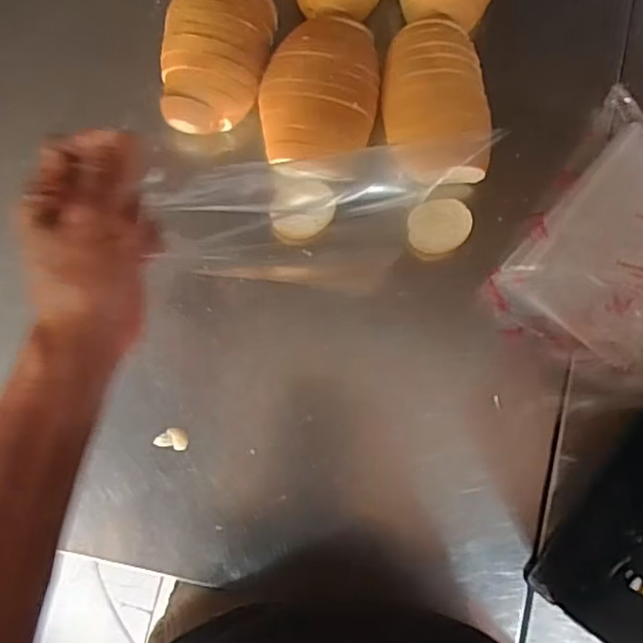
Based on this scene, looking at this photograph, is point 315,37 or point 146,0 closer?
point 315,37

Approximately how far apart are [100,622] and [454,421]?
0.947m

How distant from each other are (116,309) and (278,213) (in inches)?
9.22

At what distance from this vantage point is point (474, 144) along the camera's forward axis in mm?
526

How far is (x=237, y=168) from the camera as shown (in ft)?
1.734

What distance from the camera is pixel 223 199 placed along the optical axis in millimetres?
531

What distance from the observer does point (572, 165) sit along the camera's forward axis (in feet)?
1.787

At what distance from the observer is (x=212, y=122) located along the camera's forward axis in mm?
534

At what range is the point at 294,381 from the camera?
54.1 cm

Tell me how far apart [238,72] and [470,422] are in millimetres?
355

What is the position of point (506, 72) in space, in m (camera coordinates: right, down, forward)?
(0.189, -0.255, 0.635)

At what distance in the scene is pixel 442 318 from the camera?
542 millimetres

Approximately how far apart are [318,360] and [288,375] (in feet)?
0.098

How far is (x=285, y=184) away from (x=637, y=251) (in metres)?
0.317

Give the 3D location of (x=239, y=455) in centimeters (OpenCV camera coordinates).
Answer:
(-6.9, 11.3, 52.3)

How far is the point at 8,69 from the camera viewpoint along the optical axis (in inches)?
21.48

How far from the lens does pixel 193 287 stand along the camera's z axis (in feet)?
1.743

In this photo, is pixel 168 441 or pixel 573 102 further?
pixel 573 102

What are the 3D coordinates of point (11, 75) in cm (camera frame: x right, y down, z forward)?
(-27.3, -21.6, 54.6)

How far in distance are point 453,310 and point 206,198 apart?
234 millimetres
